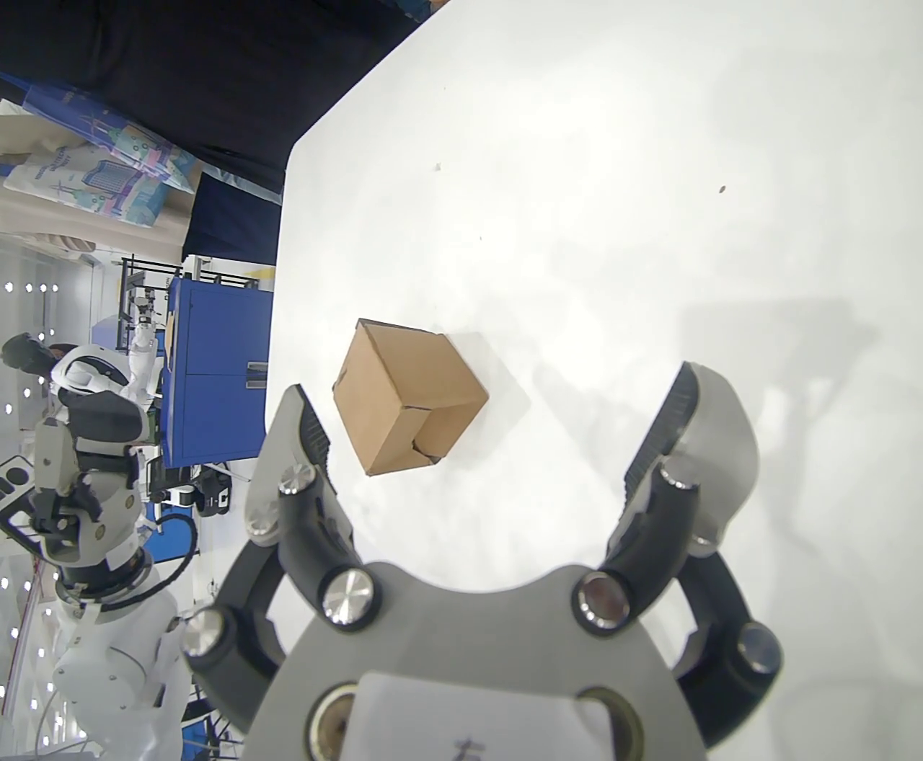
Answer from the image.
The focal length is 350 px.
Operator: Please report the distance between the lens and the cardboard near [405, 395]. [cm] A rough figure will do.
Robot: About 23 centimetres.
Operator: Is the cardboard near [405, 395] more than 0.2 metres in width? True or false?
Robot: false
